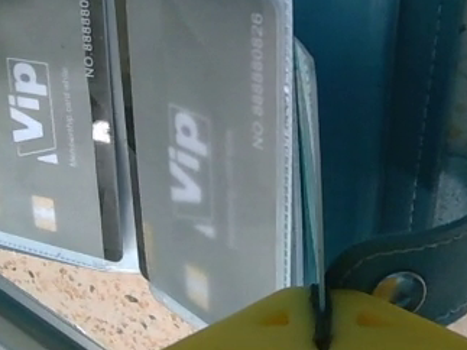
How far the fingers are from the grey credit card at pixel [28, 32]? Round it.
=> 11 cm.
